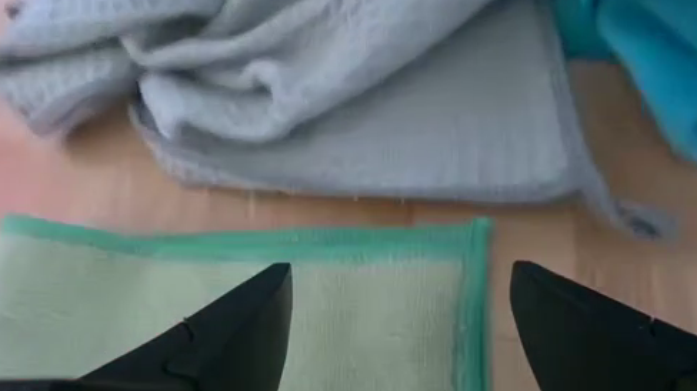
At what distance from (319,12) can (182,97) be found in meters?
0.06

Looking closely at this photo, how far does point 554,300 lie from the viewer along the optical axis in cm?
8.5

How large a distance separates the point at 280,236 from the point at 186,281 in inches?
1.40

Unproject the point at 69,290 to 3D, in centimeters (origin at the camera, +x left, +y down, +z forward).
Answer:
(9.7, 3.3, 16.2)

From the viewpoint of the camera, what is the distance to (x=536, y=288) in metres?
0.09

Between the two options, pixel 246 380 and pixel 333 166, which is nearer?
pixel 246 380

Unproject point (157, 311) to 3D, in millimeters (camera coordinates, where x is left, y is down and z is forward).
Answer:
(63, 38, 153)

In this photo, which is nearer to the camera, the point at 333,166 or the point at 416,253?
the point at 416,253

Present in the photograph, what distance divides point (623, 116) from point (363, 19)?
91 millimetres

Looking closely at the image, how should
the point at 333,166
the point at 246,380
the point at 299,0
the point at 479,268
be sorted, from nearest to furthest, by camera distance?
the point at 246,380
the point at 479,268
the point at 333,166
the point at 299,0

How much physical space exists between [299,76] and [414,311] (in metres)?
0.09

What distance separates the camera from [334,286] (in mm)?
136

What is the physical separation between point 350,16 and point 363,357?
11.5 cm

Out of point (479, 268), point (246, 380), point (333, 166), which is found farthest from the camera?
point (333, 166)

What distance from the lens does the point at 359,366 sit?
12.2cm

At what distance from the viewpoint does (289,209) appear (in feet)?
0.53

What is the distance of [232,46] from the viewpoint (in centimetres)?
18.0

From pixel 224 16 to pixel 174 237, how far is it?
8.9 cm

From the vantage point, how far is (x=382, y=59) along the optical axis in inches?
6.25

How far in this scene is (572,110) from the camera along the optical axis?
0.14 m

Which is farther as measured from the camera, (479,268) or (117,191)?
(117,191)

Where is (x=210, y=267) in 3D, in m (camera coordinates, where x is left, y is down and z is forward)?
(0.046, 0.024, 0.154)

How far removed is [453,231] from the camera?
0.446 feet
